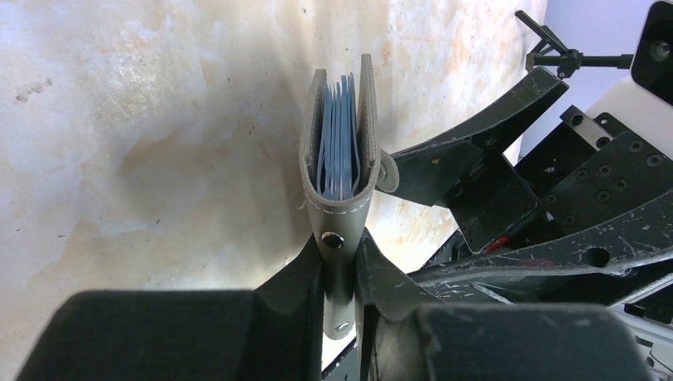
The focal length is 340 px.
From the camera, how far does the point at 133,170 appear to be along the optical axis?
4.38 inches

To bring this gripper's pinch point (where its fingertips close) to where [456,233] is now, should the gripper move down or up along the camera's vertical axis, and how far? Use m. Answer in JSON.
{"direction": "down", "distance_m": 0.035}

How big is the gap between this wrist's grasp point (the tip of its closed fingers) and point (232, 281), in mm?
55

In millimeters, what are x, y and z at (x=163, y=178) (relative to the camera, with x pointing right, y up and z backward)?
(-63, 4, -120)

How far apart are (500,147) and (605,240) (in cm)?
8.3

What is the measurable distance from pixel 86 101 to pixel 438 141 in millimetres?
159

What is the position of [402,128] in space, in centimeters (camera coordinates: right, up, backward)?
(4.5, 4.6, -25.6)

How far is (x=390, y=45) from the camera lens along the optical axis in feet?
0.71

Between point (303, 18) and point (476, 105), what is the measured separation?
0.28 m

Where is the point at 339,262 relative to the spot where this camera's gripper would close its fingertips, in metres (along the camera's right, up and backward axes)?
(-0.001, -0.004, 0.039)

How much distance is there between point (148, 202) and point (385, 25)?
0.545 feet

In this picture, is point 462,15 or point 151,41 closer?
point 151,41

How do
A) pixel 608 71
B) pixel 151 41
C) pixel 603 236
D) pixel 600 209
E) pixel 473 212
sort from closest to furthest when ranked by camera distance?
pixel 151 41
pixel 603 236
pixel 600 209
pixel 473 212
pixel 608 71

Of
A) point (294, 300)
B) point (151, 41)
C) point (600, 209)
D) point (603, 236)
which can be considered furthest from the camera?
point (600, 209)

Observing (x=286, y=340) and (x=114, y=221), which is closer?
(x=286, y=340)

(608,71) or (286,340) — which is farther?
(608,71)

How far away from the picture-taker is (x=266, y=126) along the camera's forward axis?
0.15 metres

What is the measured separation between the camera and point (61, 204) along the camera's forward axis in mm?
98

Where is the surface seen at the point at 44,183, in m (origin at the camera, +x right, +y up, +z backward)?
(-0.082, 0.002, -0.094)

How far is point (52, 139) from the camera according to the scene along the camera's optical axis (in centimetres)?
9.3

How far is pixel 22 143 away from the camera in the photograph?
0.289 ft

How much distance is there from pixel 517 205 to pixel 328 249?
0.13m

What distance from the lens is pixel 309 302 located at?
7.2 cm

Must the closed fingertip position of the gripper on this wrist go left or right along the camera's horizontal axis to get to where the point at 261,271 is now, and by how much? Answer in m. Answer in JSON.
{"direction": "left", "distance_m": 0.040}

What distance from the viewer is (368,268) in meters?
0.10

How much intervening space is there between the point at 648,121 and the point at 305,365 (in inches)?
7.22

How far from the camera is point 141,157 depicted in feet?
0.37
